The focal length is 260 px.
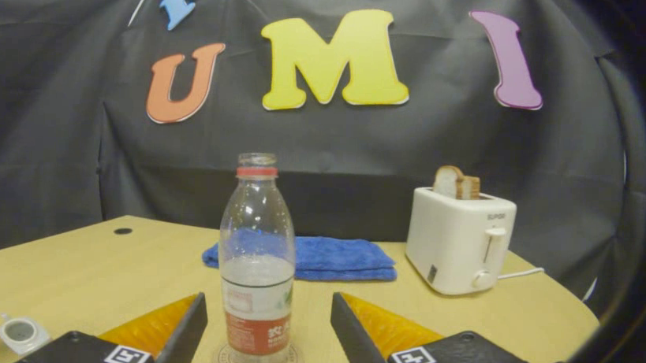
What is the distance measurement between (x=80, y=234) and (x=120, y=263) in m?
0.301

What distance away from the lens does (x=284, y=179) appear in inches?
25.92

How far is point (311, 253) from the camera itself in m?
0.433

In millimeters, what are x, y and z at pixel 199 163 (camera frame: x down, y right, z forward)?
(-69, -364, 713)

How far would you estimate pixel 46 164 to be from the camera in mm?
537

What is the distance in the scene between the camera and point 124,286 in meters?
0.274

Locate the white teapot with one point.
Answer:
(21, 333)

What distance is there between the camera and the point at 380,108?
60.3cm

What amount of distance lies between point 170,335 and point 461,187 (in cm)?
45.4

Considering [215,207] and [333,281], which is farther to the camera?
[215,207]

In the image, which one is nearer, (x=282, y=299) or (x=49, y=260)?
(x=282, y=299)

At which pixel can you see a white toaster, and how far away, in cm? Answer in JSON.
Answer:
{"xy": [458, 240], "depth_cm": 33.1}

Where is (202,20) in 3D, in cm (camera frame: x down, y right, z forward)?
(-71.7, -40.0, 73.3)

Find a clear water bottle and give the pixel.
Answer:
[256, 268]

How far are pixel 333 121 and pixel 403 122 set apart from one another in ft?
0.564

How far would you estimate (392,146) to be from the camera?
60.0 cm

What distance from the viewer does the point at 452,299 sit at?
312 mm

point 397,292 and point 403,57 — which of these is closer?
point 397,292

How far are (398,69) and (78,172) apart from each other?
1131mm

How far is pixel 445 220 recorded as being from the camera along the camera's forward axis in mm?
364

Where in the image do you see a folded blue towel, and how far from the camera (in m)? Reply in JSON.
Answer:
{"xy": [318, 257], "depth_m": 0.415}
